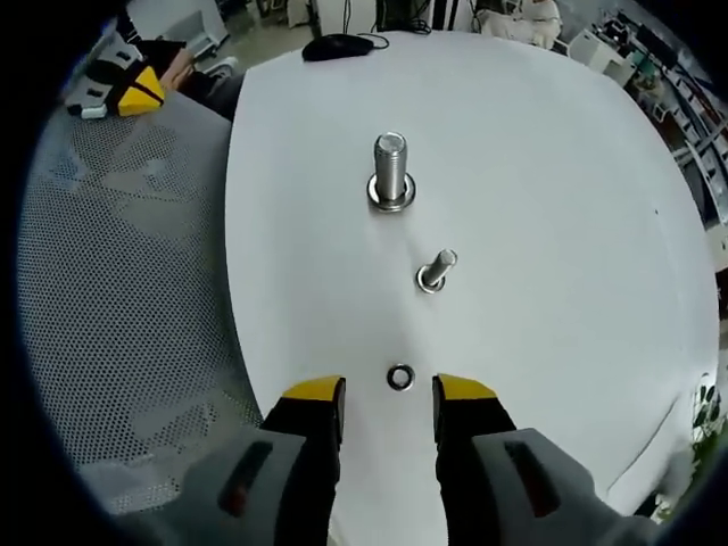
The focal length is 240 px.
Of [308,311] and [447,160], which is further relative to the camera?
[447,160]

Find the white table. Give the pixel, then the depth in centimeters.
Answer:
(547, 228), 17.8 centimeters

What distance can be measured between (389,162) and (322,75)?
0.25m

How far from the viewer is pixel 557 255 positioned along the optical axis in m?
0.17

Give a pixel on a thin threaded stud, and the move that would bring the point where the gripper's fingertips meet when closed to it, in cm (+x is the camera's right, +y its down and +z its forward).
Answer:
[436,271], offset (2.2, -5.6, 0.9)

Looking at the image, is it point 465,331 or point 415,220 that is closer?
point 465,331

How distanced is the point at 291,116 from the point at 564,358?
0.37 m

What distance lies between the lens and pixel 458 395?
0.08m

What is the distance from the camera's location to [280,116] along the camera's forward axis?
22.2 centimetres

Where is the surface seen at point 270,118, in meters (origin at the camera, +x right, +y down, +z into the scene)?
(-0.130, -0.185, 0.223)

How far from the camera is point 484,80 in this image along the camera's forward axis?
0.769ft

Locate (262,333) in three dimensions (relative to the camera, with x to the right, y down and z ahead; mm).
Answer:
(-90, 47, 166)

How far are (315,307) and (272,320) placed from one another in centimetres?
3.7

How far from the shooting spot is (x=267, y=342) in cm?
16.4

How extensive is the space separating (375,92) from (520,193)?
197 millimetres

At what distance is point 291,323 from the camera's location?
0.548 ft

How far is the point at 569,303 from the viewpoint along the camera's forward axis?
0.16 meters

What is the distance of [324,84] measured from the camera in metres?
0.23

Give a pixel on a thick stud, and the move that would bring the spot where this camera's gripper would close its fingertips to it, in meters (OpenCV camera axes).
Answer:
(390,170), offset (-0.004, -0.118, 0.010)

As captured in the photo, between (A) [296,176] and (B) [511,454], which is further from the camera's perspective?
(A) [296,176]

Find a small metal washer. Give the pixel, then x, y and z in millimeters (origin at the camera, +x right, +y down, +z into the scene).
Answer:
[399,377], at (14, 73, 156)
